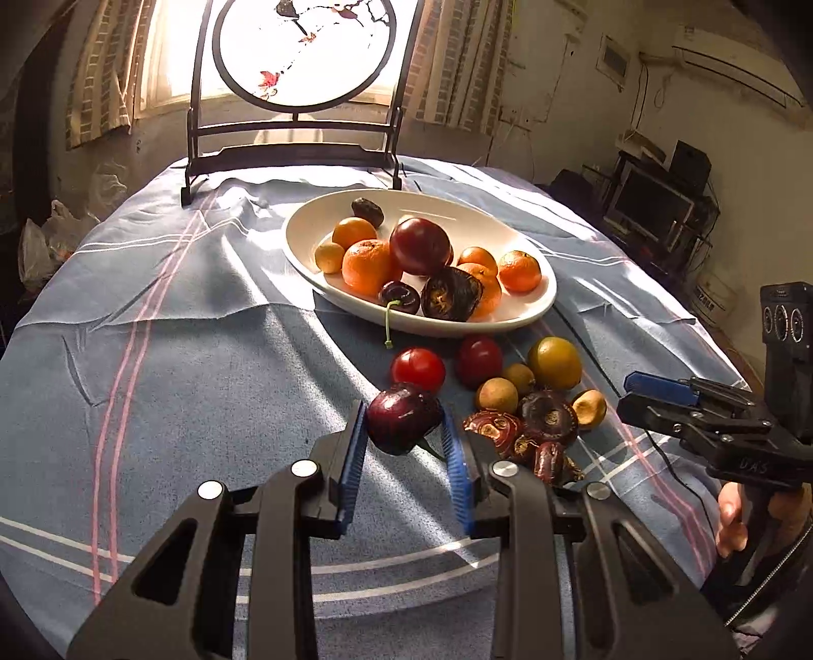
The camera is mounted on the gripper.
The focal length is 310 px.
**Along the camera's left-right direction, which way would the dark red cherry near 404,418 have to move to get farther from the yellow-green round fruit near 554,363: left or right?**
left

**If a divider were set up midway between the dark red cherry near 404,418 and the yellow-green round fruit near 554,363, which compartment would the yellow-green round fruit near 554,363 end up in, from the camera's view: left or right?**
right

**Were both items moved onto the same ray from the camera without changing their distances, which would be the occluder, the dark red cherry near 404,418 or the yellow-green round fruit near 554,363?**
the dark red cherry

